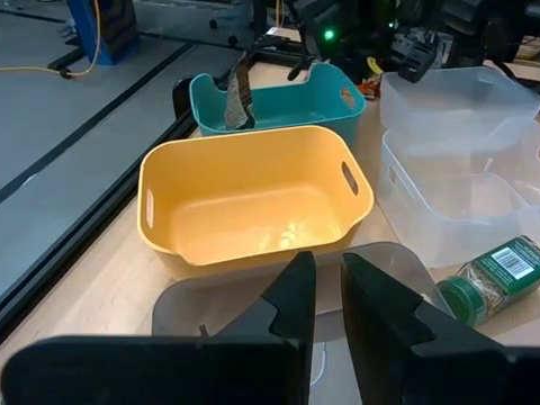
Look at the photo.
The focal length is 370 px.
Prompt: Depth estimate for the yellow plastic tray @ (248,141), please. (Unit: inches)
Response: 15.5 inches or so.

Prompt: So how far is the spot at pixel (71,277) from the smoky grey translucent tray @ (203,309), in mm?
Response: I'd say 150 millimetres.

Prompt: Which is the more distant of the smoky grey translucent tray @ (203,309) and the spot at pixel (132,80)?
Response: The spot at pixel (132,80) is further.

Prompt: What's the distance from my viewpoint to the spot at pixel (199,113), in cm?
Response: Estimated at 46.9 centimetres.

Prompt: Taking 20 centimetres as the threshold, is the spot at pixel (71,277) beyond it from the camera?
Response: yes

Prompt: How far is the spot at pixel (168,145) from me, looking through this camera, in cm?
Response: That's 37.5 centimetres.

